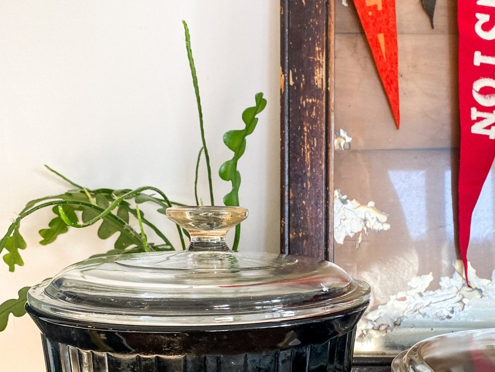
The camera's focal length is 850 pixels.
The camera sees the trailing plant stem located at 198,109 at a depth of 27.9 inches.
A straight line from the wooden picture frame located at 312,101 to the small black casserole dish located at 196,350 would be 10.9 inches long.
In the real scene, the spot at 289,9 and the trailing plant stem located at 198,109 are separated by 4.4 inches, point to point.
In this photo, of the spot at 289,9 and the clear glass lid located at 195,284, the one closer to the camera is the clear glass lid located at 195,284.
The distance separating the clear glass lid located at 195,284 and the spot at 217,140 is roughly 11.2 inches.
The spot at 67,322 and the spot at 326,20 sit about 13.0 inches from each other.
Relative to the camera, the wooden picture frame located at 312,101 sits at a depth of 26.6 inches.
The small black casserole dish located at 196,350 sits 18.6 inches from the camera.
